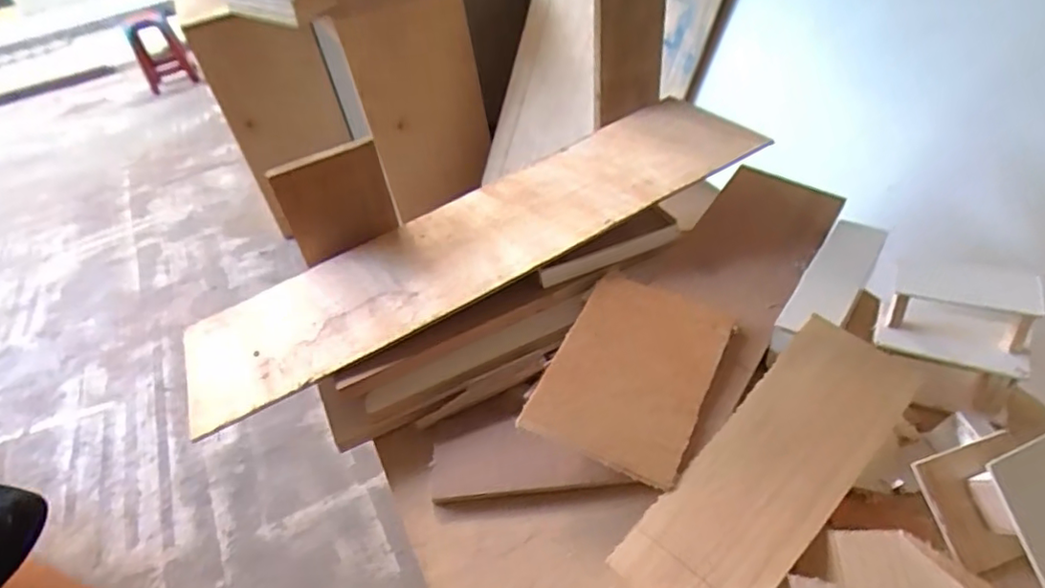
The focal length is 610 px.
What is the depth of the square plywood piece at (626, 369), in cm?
55.9
